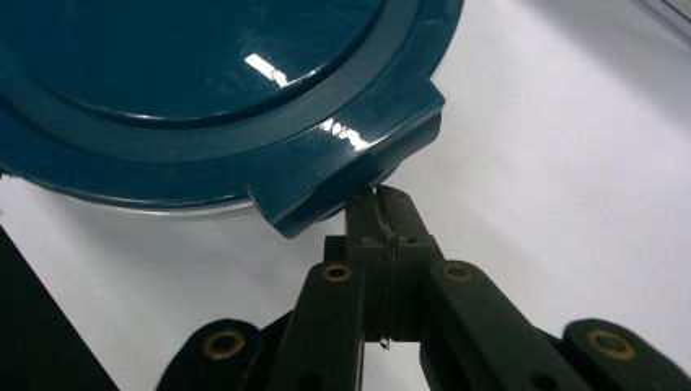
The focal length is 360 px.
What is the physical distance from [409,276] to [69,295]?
142 millimetres

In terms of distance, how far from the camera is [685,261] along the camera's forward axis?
0.496 ft

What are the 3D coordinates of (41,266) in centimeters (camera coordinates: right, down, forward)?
(-12.3, 2.9, 14.3)

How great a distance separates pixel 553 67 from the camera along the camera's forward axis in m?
0.171

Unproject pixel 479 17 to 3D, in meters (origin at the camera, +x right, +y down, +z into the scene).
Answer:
(0.068, -0.089, 0.176)

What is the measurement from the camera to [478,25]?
0.574 feet

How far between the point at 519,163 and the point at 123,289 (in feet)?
0.583

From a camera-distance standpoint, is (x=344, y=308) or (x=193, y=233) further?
(x=193, y=233)

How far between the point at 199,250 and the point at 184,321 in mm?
29

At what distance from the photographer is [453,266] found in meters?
0.075

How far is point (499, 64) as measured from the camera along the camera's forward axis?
0.171m

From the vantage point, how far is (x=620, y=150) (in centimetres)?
16.2

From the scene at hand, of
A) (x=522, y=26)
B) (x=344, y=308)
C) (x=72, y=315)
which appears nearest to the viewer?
(x=344, y=308)

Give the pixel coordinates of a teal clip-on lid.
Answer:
(188,90)

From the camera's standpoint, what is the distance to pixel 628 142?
0.163 metres

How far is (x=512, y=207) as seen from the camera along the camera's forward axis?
0.155 m

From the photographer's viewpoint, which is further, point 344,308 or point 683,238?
point 683,238
